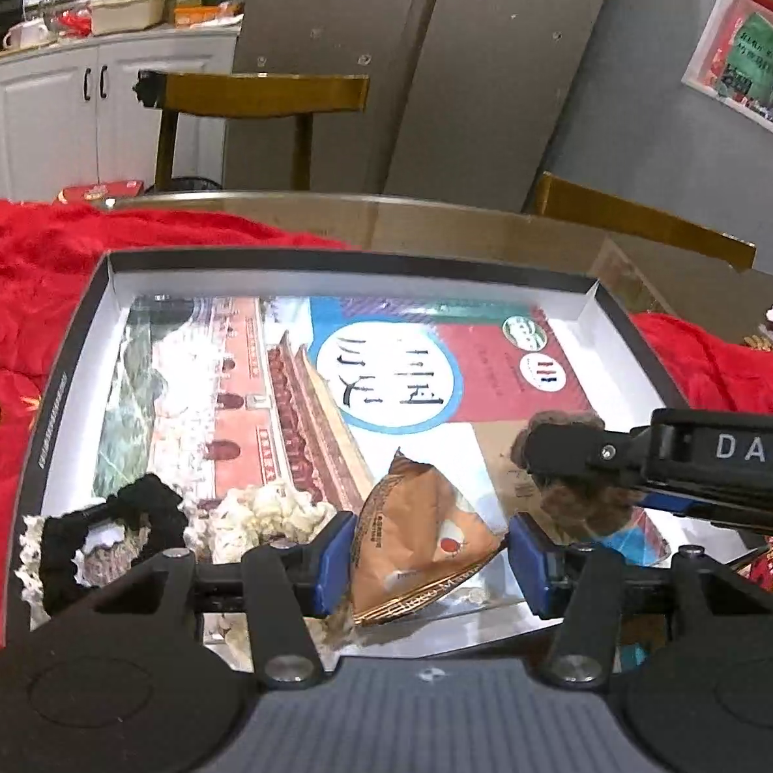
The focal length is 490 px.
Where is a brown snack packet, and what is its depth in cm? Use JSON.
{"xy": [415, 541], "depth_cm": 13.5}
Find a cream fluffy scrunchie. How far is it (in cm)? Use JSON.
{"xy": [264, 515], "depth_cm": 16.6}
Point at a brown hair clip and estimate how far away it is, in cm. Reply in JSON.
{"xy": [585, 506], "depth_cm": 17.5}
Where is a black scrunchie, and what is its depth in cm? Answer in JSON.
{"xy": [108, 528], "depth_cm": 14.1}
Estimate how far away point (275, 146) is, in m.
1.07
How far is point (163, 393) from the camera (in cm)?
20.6
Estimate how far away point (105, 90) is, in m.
0.99
